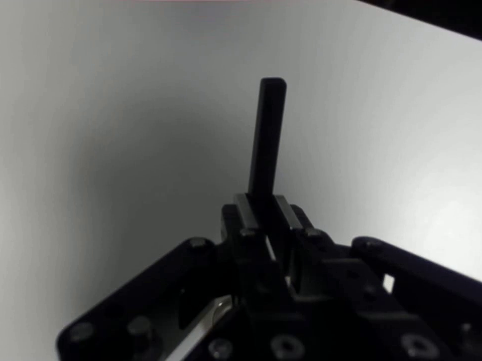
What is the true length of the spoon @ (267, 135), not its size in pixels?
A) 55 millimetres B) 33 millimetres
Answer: A) 55 millimetres
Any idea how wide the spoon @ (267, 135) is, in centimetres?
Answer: 1.1 centimetres
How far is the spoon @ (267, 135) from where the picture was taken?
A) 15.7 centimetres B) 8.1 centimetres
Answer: A) 15.7 centimetres
